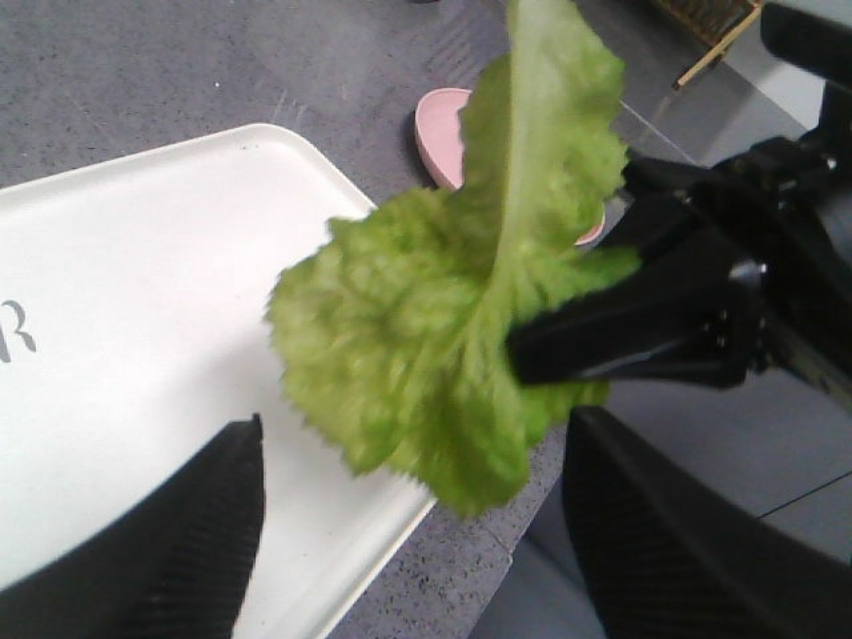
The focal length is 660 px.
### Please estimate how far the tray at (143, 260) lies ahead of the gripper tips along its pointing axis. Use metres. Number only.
0.250

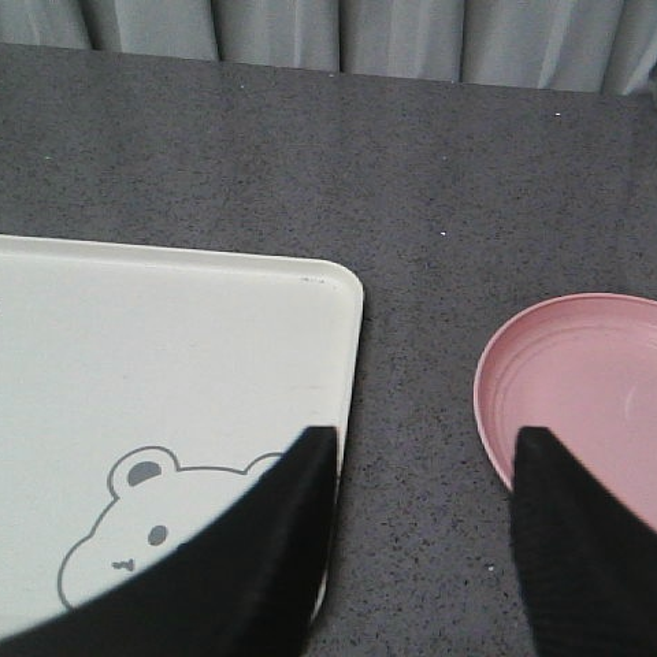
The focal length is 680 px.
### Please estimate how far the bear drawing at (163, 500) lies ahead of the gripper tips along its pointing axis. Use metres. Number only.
0.197

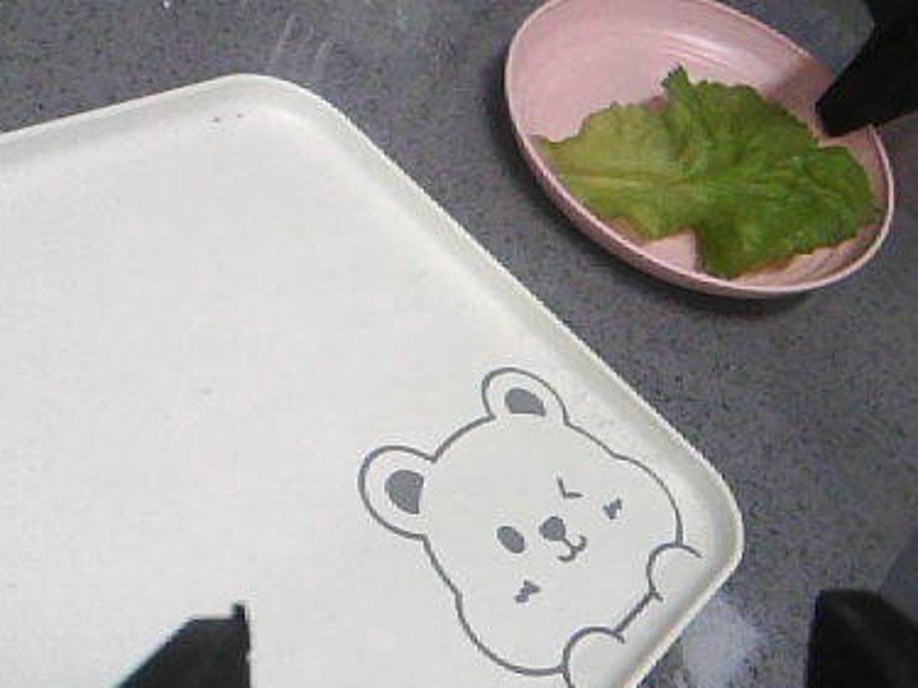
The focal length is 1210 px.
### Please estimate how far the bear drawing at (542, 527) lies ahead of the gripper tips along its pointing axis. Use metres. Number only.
0.260

